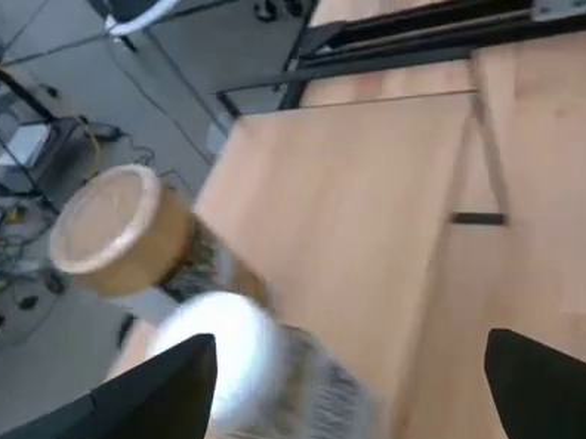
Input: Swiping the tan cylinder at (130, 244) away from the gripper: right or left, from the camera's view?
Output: left
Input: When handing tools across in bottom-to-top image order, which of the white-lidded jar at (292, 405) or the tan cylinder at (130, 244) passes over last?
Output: the tan cylinder
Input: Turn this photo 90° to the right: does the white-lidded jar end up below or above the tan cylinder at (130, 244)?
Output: below
